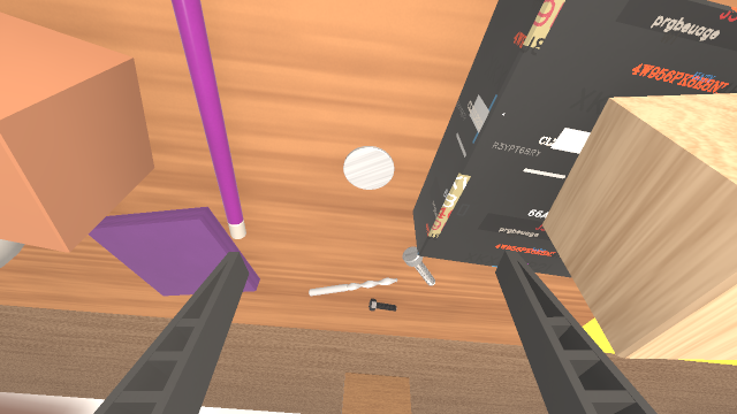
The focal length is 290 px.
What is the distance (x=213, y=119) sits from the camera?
11.3cm

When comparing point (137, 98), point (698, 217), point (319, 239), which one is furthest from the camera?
point (319, 239)

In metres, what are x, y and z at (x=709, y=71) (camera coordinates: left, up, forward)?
(-0.089, 0.035, 0.074)

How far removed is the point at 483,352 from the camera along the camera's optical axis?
215.0 centimetres

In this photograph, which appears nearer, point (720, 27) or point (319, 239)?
point (720, 27)

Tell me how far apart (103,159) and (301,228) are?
0.295ft

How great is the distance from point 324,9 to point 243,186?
9.1 centimetres

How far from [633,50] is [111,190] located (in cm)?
17.7

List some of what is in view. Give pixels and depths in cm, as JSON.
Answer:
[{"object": "bolt", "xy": [416, 261], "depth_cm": 16.7}, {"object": "pen", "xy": [210, 106], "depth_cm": 10.9}, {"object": "box", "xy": [554, 110], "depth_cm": 8.2}, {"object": "coin", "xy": [369, 167], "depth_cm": 13.3}, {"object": "block", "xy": [656, 225], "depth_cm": 6.5}]

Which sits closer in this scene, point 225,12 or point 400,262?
point 225,12

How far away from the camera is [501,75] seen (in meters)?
0.08

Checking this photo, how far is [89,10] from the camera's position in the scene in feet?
0.32

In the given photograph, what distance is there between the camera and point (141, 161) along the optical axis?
5.01 inches

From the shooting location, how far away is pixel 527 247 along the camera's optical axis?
12.4 centimetres

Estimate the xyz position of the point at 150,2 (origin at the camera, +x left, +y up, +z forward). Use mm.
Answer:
(72, 67, 94)

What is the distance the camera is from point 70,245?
0.10 metres

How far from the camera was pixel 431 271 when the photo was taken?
0.630 ft

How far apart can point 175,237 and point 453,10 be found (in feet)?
0.57
